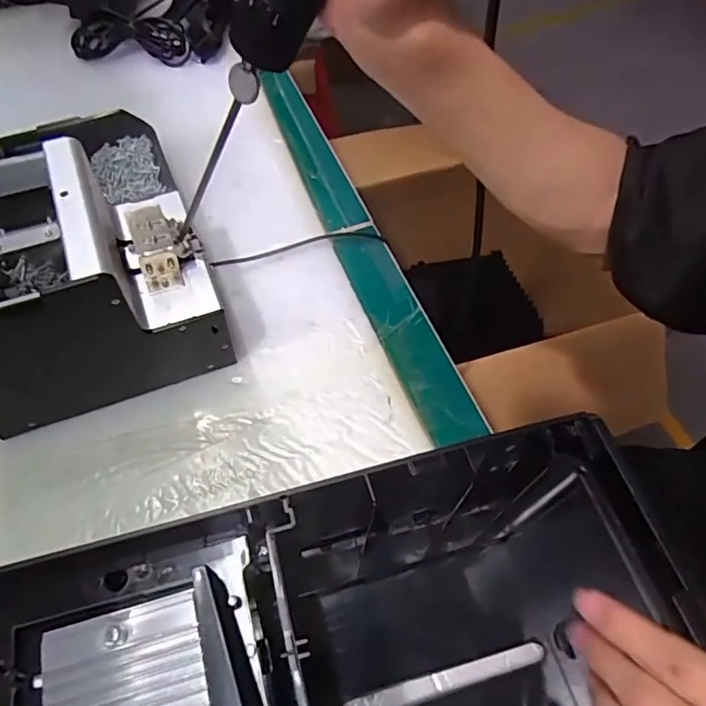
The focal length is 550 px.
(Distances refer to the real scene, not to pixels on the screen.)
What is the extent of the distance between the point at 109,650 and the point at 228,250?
0.34 m

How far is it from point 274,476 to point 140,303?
15.2 centimetres

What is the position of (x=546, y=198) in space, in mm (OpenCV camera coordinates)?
(117, -93, 340)

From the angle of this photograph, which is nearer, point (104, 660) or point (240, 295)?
point (104, 660)

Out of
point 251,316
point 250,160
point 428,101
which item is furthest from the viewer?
point 250,160

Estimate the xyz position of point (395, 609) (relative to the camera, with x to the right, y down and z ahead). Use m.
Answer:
(0.026, 0.162, 0.346)

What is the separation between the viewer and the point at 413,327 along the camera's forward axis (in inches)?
18.28

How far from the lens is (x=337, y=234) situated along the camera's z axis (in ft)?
1.65

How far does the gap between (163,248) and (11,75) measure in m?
0.39

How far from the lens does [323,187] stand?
54.0 centimetres

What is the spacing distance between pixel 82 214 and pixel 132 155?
7.83 inches

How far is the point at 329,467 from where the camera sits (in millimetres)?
393

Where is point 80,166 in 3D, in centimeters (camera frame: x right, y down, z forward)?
(-17.4, -11.9, 34.1)

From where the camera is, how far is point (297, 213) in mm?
524

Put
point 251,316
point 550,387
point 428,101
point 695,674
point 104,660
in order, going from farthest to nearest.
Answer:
point 550,387 → point 251,316 → point 428,101 → point 104,660 → point 695,674

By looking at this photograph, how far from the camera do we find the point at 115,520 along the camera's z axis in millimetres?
361

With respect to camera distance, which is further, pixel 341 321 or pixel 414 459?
pixel 341 321

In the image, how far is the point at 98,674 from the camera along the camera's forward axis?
23.7cm

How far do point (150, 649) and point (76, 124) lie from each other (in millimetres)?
441

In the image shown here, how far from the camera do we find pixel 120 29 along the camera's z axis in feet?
1.97

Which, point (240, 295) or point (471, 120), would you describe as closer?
point (471, 120)

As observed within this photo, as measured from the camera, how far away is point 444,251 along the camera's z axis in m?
1.24

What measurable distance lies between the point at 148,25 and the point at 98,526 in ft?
1.74
